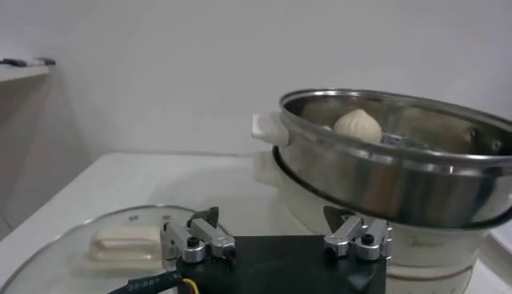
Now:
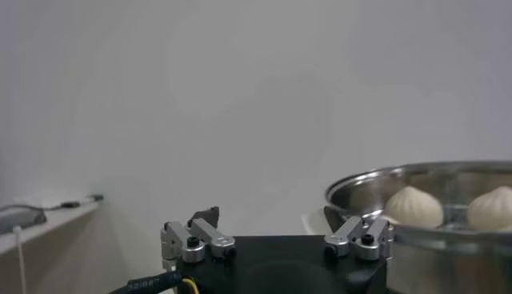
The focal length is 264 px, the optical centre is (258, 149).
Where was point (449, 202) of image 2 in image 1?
[389, 131]
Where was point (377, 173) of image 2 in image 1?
[335, 92]
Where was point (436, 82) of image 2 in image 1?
[427, 14]
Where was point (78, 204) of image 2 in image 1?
[25, 64]
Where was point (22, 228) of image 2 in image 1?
out of view
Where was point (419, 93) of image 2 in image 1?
[406, 23]
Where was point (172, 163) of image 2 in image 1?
[135, 40]
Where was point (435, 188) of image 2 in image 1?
[381, 117]
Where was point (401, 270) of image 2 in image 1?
[320, 169]
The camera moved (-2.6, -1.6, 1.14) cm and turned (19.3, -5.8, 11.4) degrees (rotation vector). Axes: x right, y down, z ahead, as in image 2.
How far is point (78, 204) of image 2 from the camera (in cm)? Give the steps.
Match in image 1: (25, 64)
Lens distortion: small
Corrected for the turn = (25, 64) rotated by (-19.3, 5.8, -11.4) degrees = (70, 198)
Parallax in x = 70 − 78 = -8 px, too small to triangulate
Depth ≈ 58.5 cm
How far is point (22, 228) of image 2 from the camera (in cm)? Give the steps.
Match in image 1: out of view, so can't triangulate
Depth ≈ 44.9 cm
